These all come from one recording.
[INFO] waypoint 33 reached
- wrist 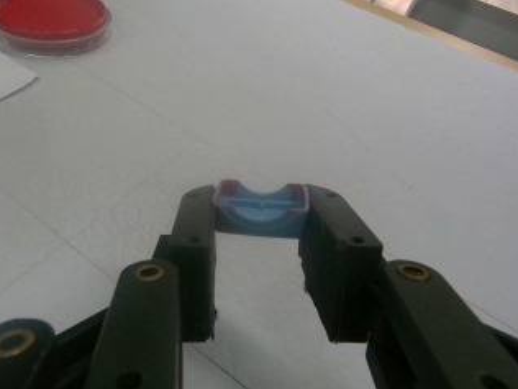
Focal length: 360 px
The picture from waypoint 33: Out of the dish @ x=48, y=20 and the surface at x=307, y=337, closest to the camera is the surface at x=307, y=337.
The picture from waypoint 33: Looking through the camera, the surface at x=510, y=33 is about 1.46m away.
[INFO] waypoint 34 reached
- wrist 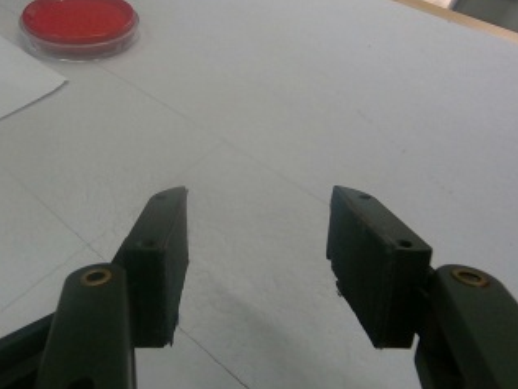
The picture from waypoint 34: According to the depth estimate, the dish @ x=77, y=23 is 0.23m from the camera.
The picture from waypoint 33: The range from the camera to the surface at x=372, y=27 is 0.36m.
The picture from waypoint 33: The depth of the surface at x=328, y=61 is 0.30m.
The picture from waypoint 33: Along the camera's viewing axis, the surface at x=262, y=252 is 0.16m out.
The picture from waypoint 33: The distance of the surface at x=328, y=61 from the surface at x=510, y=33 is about 1.56m.
